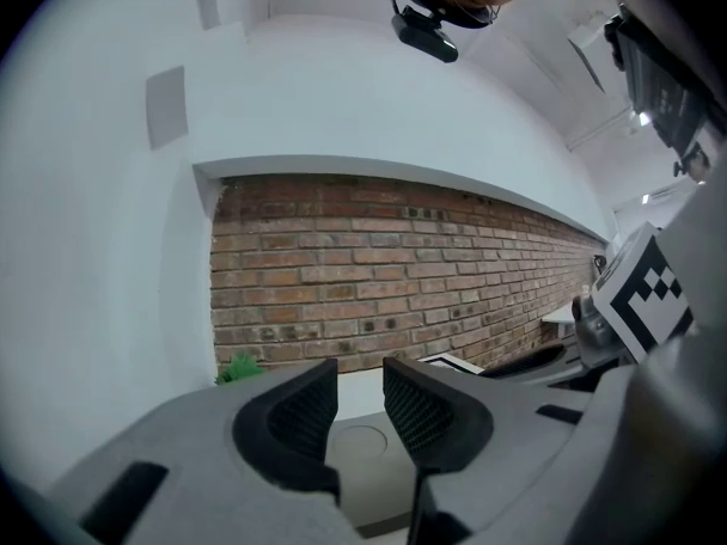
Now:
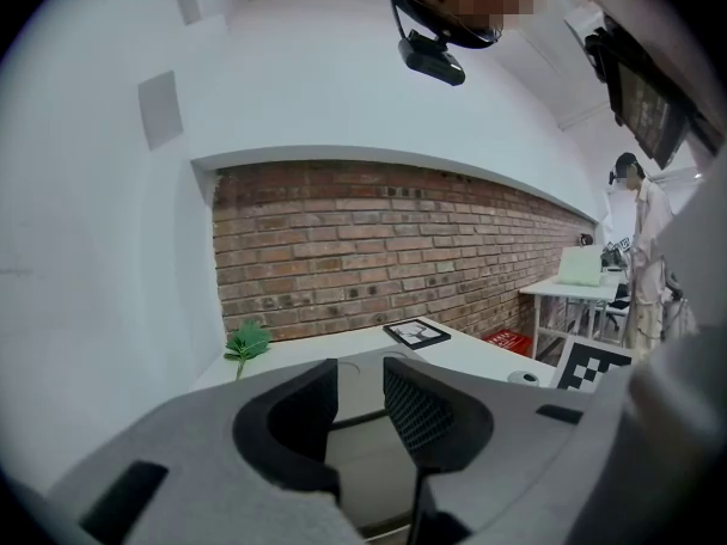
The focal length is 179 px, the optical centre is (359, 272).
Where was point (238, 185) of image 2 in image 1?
[244, 197]
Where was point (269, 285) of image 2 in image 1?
[270, 312]
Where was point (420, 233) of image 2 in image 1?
[443, 259]
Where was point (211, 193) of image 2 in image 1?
[213, 203]
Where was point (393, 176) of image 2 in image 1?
[414, 195]
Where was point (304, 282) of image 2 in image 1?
[311, 312]
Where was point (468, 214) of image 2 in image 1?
[490, 238]
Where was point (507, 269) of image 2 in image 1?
[530, 297]
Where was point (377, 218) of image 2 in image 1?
[397, 240]
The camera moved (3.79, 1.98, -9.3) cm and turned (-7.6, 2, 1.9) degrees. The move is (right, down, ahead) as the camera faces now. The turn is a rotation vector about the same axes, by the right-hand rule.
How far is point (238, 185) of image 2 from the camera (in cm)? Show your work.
In image 1: (244, 197)
Lens distortion: too large to triangulate
Estimated depth ≈ 58.2 cm
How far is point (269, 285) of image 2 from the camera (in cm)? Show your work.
In image 1: (270, 312)
Lens distortion: small
Corrected for the turn = (270, 312) rotated by (7.6, -2, -1.9) degrees = (265, 291)
Shift in y = 291 − 285 = 6 px, too small to triangulate
Estimated depth ≈ 61.4 cm
